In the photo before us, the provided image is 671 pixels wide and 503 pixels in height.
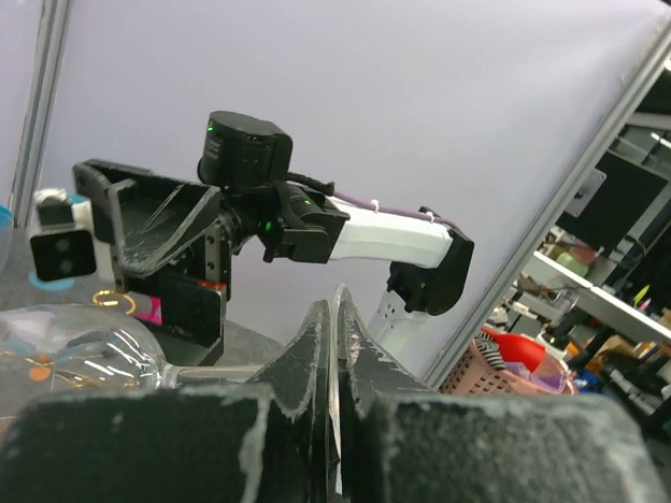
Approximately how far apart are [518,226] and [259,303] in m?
0.602

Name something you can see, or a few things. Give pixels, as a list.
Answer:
- bowl (66, 349)

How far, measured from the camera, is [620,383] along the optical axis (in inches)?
141.38

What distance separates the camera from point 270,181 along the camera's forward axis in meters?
0.374

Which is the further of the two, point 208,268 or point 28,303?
point 28,303

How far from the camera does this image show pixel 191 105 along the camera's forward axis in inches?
32.91

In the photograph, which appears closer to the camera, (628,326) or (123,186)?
(123,186)

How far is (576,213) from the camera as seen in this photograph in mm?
966

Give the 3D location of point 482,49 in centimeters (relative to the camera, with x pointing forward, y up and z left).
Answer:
(76.1, 37.1, -27.0)

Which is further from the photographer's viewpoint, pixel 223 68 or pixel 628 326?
pixel 628 326

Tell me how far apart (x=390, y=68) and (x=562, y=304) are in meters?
0.715

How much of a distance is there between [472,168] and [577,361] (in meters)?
3.686

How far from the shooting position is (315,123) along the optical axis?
0.830 metres

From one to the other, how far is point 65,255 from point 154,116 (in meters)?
0.625

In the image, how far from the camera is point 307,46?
2.562 ft

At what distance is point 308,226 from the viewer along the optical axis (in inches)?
15.47

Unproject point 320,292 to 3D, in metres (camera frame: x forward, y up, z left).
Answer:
(0.970, -0.095, 0.033)

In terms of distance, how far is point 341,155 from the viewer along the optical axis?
0.850 m
